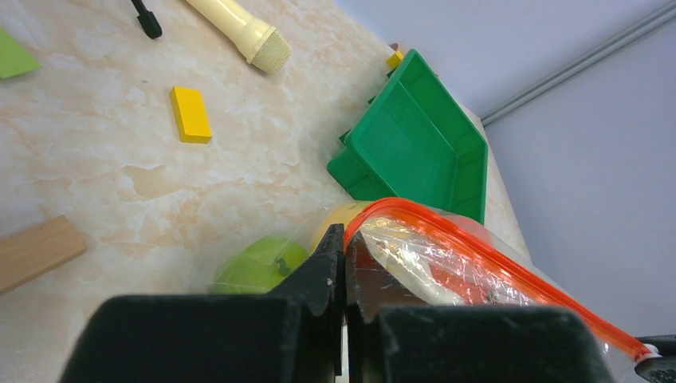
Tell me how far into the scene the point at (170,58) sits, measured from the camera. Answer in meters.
The camera is 0.327 m from the point at (170,58).
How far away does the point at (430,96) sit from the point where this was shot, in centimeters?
The depth is 66.9 cm.
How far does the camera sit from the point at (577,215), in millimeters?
Around 768 mm.
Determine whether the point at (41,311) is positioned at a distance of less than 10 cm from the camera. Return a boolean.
false
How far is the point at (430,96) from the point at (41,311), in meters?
Straight line: 0.637 m.
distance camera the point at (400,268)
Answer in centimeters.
Close to 15.4 cm.
